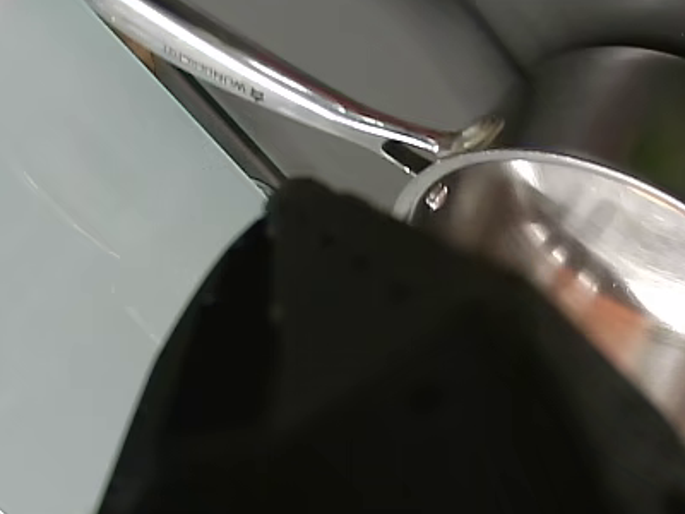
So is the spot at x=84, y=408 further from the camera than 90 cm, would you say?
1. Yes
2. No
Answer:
2
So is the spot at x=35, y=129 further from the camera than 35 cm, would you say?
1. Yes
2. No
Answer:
1
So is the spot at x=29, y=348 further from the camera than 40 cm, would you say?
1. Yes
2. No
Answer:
1
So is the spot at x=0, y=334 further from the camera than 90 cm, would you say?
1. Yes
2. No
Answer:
2
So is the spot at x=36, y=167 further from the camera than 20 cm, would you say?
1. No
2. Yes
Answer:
2
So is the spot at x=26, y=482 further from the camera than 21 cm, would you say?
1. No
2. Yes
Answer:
2
